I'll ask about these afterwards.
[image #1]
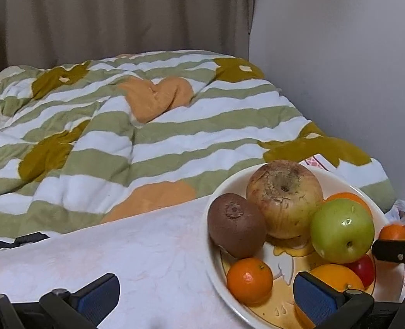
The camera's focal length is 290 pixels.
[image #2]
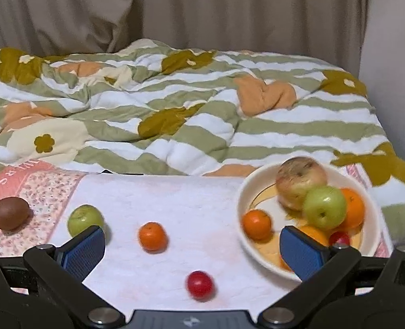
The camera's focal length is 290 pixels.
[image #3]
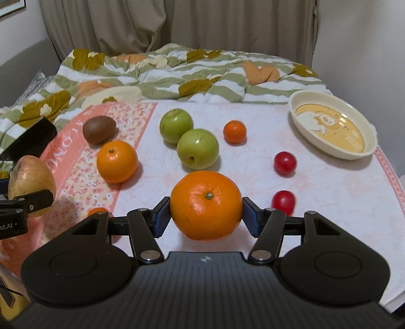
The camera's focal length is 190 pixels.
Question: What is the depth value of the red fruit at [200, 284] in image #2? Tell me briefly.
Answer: It's 0.304 m away.

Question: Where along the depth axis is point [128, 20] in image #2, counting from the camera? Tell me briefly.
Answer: Approximately 1.300 m.

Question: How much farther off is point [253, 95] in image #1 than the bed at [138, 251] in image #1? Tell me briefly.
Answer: 0.588 m.

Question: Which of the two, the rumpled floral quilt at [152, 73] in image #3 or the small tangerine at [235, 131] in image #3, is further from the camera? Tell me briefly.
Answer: The more distant is the rumpled floral quilt.

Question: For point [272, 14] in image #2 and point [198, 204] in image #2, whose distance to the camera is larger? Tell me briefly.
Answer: Point [272, 14] in image #2 sits farther back.

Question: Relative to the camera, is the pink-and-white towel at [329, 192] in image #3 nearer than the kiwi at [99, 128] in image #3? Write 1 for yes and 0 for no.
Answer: 1

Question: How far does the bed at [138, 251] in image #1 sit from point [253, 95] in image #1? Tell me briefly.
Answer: Roughly 0.687 m in a straight line.

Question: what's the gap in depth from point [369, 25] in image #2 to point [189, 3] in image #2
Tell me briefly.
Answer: Close to 0.221 m.

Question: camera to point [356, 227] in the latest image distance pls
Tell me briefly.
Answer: Approximately 0.177 m.

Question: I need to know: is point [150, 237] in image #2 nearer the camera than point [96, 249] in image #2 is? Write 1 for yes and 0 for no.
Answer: 0

